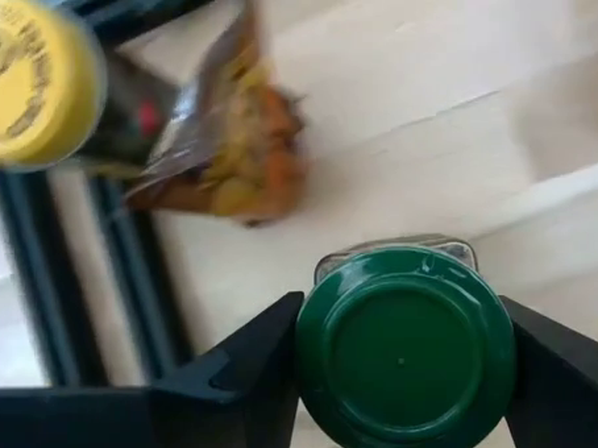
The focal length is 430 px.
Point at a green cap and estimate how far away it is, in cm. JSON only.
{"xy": [407, 369], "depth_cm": 8.4}
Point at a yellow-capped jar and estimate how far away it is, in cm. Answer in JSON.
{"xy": [32, 106], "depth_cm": 12.0}
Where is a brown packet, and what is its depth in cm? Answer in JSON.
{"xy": [225, 170], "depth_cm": 13.4}
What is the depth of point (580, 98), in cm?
19.2
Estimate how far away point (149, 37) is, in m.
0.230
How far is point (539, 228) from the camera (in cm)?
19.7
